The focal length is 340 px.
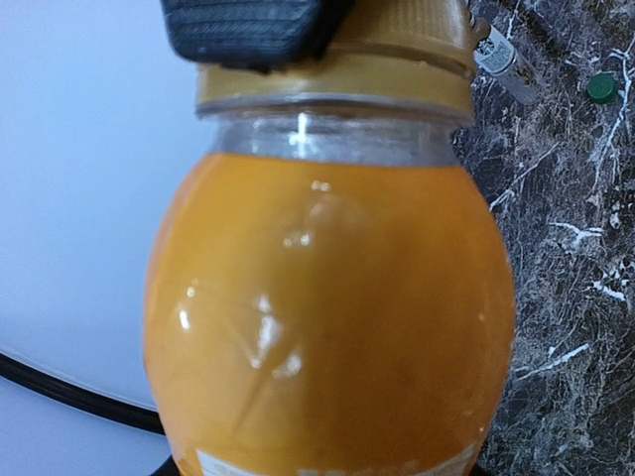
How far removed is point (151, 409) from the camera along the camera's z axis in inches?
20.63

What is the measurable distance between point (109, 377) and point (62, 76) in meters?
0.521

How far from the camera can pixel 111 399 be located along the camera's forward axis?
1.631 ft

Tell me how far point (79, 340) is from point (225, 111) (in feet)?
1.968

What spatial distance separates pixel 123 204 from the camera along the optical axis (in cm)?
47.9

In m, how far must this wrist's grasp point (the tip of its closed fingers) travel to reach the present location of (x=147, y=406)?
0.579

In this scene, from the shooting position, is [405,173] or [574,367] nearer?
[405,173]

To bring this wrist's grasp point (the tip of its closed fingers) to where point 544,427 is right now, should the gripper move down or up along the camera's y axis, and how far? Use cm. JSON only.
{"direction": "down", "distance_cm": 12.6}

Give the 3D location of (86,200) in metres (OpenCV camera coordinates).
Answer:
(-0.353, -0.061, 0.459)

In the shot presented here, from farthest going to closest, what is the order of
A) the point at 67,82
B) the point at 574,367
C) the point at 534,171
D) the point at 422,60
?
the point at 67,82
the point at 534,171
the point at 574,367
the point at 422,60

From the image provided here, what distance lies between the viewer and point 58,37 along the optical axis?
15.58 inches

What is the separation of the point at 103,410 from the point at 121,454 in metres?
0.099

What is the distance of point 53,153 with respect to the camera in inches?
16.90

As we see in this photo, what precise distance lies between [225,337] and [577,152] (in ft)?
1.385

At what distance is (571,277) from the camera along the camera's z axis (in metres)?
0.271

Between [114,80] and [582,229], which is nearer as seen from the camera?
[582,229]

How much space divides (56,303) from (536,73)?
81.0cm

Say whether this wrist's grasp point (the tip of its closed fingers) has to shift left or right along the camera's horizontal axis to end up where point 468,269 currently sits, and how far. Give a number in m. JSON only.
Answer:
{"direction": "right", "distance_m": 0.025}

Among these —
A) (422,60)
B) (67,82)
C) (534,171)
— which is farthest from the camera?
(67,82)

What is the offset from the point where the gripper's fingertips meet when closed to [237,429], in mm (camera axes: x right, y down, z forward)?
(-14, -24, -45)

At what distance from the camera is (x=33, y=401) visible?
402 millimetres

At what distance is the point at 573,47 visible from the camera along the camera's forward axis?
1.041 feet

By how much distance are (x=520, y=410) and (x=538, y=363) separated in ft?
0.168

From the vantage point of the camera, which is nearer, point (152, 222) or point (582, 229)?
point (582, 229)

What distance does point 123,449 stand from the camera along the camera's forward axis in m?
0.421

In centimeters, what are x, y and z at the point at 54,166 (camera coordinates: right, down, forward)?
(-41.1, -11.7, 43.3)

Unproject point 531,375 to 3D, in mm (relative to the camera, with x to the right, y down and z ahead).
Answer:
(226, 138, 276)
